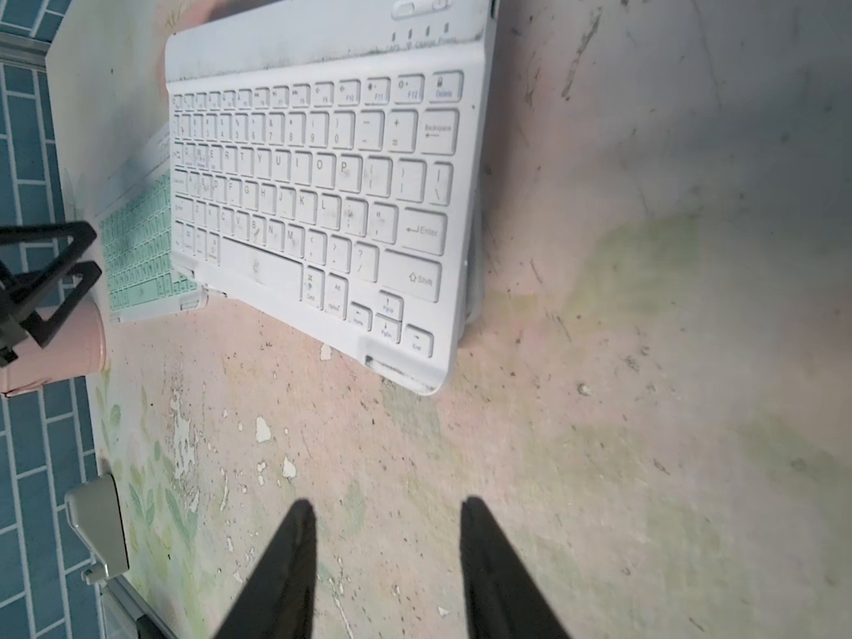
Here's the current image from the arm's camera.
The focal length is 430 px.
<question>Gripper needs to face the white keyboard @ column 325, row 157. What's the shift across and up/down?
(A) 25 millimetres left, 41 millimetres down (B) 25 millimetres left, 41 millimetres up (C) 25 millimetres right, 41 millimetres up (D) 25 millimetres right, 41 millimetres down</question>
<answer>B</answer>
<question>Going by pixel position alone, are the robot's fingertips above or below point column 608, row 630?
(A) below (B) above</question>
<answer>B</answer>
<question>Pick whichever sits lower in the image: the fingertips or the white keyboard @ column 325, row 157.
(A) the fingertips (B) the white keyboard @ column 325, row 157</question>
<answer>A</answer>
